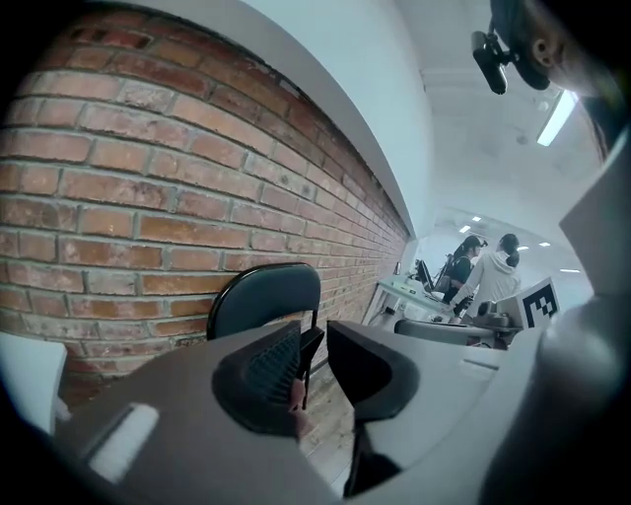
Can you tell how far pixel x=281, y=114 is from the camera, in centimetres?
29 cm
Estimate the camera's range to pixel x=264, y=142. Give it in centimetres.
29 cm
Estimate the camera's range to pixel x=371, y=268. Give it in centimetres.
115 cm
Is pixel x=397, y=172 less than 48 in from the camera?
yes
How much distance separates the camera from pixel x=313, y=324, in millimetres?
610 mm
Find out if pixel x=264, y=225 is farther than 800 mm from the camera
no
